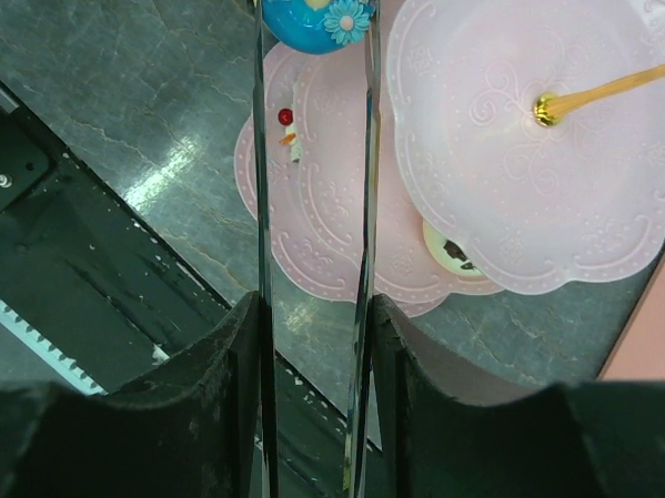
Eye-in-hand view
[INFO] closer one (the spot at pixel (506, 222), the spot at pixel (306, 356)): spot at pixel (506, 222)
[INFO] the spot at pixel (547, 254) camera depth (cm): 19
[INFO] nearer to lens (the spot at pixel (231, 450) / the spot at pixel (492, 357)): spot at pixel (231, 450)
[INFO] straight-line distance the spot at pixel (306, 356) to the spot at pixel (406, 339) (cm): 29
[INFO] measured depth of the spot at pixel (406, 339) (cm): 10
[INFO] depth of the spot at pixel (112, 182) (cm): 35
